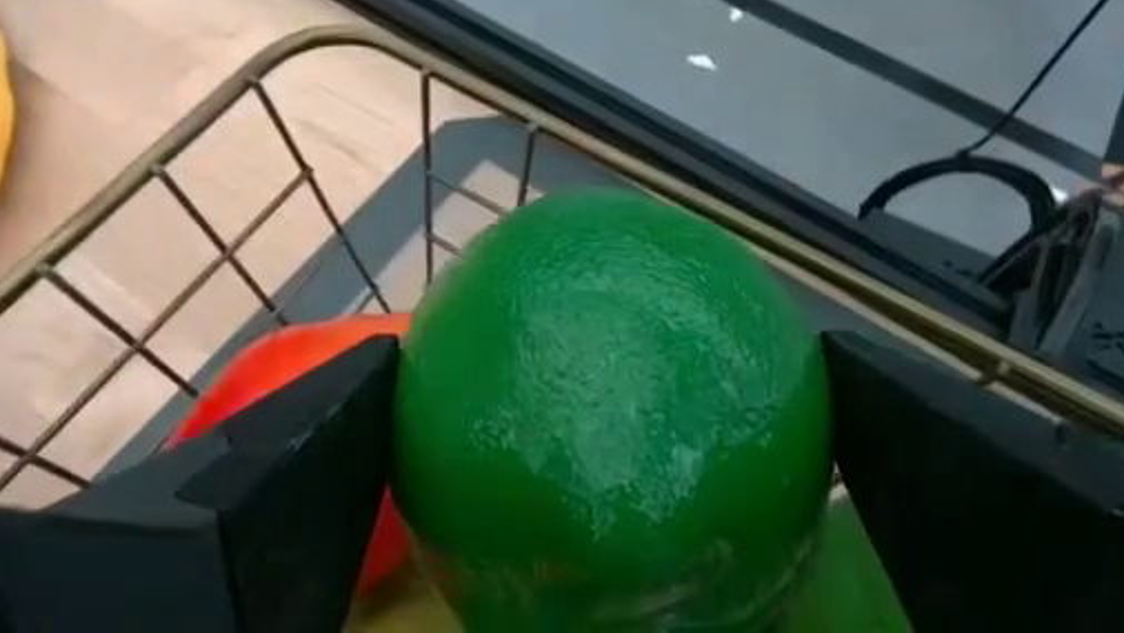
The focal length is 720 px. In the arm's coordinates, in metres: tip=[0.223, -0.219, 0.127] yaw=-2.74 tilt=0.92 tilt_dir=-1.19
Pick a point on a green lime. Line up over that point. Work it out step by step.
Green lime: at (605, 398)
Spot straight below the gripper: (606, 358)
Gap right in the picture ≈ -0.004 m
Gap up in the picture ≈ -0.016 m
Picture right, in the arm's axes = (cos(yaw), sin(yaw)) = (cos(-2.74), sin(-2.74)) = (-0.920, -0.391)
Picture up, in the arm's axes = (-sin(yaw), cos(yaw)) = (0.391, -0.920)
Move = gap right × picture right + gap up × picture up = -0.004 × (-0.920, -0.391) + (-0.016) × (0.391, -0.920) = (-0.003, 0.016) m
Goal = tip + move = (0.223, -0.219) + (-0.003, 0.016) = (0.220, -0.203) m
Distance to move = √((-0.003)² + 0.016²) = 0.016 m
Lined up already (within 0.02 m)? 0.016 < 0.02, so yes
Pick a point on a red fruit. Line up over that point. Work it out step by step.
Red fruit: at (285, 356)
Spot straight below the gripper: (606, 358)
Gap right in the picture ≈ -0.065 m
Gap up in the picture ≈ 0.019 m
Picture right, in the arm's axes = (cos(yaw), sin(yaw)) = (cos(-2.74), sin(-2.74)) = (-0.920, -0.391)
Picture up, in the arm's axes = (-sin(yaw), cos(yaw)) = (0.391, -0.920)
Move = gap right × picture right + gap up × picture up = -0.065 × (-0.920, -0.391) + 0.019 × (0.391, -0.920) = (0.067, 0.008) m
Goal = tip + move = (0.223, -0.219) + (0.067, 0.008) = (0.290, -0.211) m
Distance to move = √(0.067² + 0.008²) = 0.067 m
Lined up already (within 0.02 m)? 0.067 ≥ 0.02, so no
